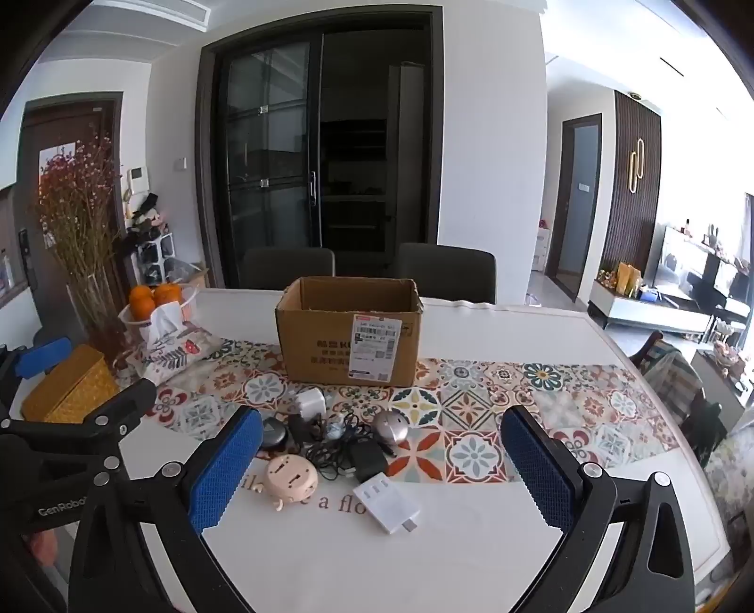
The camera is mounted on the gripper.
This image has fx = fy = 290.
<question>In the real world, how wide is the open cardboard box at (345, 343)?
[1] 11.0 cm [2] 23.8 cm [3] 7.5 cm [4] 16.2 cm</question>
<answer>2</answer>
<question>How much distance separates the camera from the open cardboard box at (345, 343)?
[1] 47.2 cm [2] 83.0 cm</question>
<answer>1</answer>
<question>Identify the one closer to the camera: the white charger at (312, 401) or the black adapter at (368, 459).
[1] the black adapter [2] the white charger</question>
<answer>1</answer>
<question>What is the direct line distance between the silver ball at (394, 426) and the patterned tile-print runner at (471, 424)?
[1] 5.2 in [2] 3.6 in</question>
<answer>1</answer>
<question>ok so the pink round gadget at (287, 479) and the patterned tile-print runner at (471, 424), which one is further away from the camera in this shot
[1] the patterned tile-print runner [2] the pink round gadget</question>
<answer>1</answer>
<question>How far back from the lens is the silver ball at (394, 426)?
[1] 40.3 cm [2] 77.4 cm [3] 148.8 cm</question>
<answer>1</answer>
